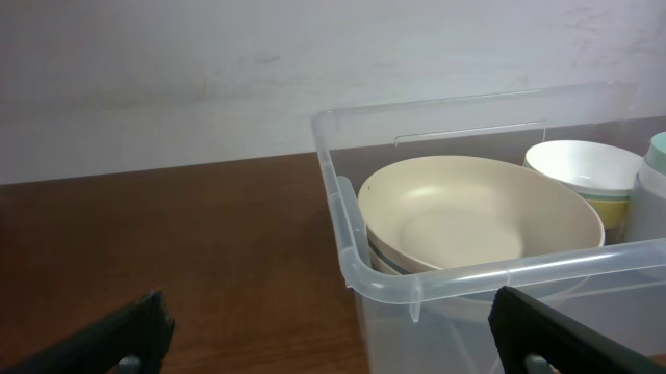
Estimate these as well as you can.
Operator: how much do i slide the jaws over and up or down so they're lined up on the container @ column 424, row 341
Options: 69mm left, 145mm down | 69mm right, 145mm up | 69mm left, 145mm up | 69mm right, 145mm down
Robot: 69mm right, 145mm down
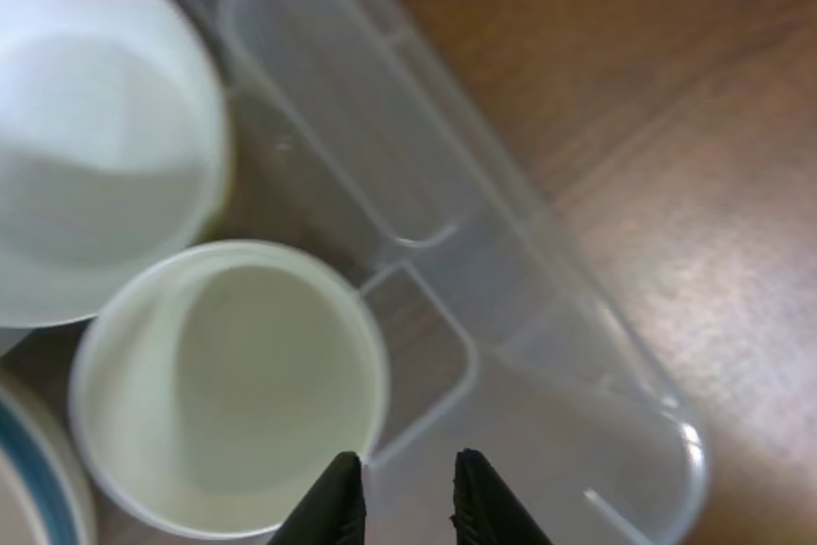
Operator: how much do i slide the jaws over and up or down so they're lined up on the white bowl @ column 61, row 143
Options: 135mm left, 34mm down | 135mm left, 34mm up | 135mm right, 34mm up | 135mm right, 34mm down
Robot: 135mm left, 34mm up
